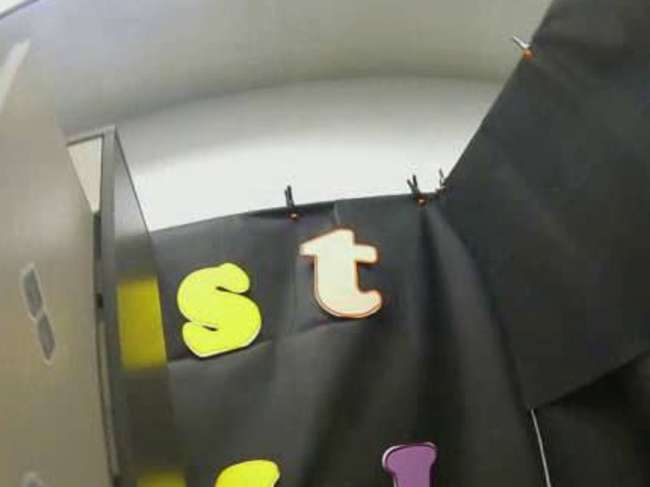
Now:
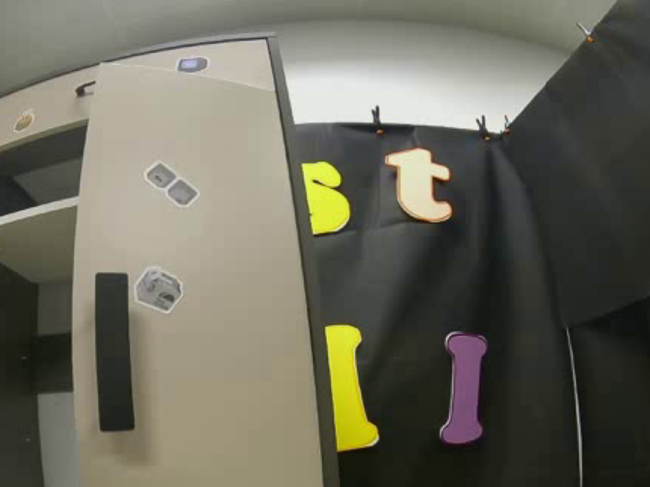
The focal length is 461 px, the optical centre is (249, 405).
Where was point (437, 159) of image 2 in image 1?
[361, 239]
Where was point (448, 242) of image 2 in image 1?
[380, 337]
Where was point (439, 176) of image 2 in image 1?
[364, 259]
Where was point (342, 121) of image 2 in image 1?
[250, 210]
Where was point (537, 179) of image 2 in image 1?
[482, 240]
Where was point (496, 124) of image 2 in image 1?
[430, 182]
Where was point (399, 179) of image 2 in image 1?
[317, 270]
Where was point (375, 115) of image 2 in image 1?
[288, 196]
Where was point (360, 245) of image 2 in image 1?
[274, 359]
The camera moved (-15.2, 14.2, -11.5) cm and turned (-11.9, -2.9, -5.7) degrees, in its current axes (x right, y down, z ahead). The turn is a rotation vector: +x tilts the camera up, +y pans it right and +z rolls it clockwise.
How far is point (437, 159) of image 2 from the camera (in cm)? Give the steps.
In image 1: (361, 239)
Lens distortion: too large to triangulate
Depth ≈ 104.7 cm
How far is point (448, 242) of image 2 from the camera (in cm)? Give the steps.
In image 1: (380, 337)
Lens distortion: too large to triangulate
Depth ≈ 104.1 cm
